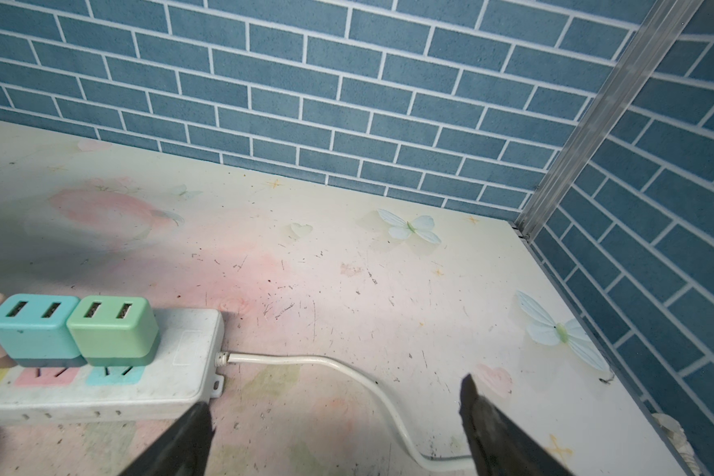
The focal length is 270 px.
**If the hand sits mid-frame, which side of it, left or right, has more room to spare because of the mint green plug @ (113, 328)? Answer in JSON.**
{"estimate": "right"}

**From the camera's view, which way should the gripper move to get away from the teal plug @ (26, 324): right or left? Answer in JSON.**
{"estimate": "right"}

